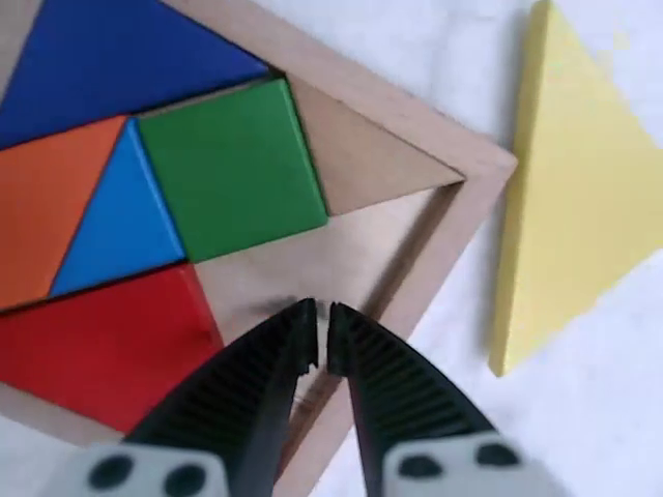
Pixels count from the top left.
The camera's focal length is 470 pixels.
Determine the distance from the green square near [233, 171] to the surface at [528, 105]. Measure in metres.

0.075 m

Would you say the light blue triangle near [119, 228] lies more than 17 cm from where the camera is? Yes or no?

no

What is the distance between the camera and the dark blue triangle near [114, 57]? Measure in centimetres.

10.6 cm

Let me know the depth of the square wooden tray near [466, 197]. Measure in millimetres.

116 mm

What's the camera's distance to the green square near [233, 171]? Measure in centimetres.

11.2 cm

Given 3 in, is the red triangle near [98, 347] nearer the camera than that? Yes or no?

no

